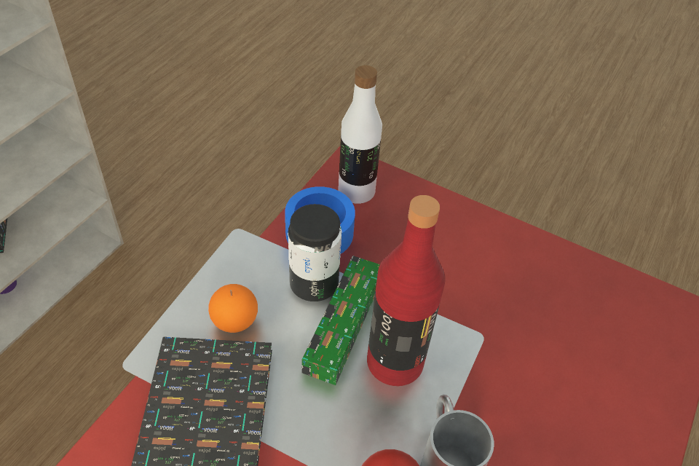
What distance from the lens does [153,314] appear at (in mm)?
2004

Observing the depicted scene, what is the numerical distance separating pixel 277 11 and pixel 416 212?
2.582 metres

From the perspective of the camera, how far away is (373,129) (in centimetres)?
99.8

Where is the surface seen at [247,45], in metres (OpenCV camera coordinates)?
(-0.423, -0.776, 2.880)

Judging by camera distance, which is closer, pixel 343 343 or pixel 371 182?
pixel 343 343

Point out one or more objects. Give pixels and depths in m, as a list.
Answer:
- jar (314, 252): 0.887 m
- mug (457, 438): 0.826 m

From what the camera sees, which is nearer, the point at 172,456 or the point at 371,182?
the point at 172,456

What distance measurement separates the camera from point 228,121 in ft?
8.421

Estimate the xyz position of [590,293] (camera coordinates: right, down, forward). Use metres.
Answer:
(0.351, 0.087, 1.011)

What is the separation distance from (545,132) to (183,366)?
2044 mm

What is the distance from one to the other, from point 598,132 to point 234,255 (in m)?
1.988

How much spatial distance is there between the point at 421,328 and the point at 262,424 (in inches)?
9.21

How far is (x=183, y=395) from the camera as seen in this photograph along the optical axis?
854mm

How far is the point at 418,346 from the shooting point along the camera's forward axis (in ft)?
2.730

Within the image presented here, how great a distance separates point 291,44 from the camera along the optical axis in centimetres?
289.8

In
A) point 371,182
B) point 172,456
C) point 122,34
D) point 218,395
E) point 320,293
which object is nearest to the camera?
point 172,456

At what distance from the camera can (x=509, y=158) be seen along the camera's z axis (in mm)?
2508

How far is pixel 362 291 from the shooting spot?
3.111 ft
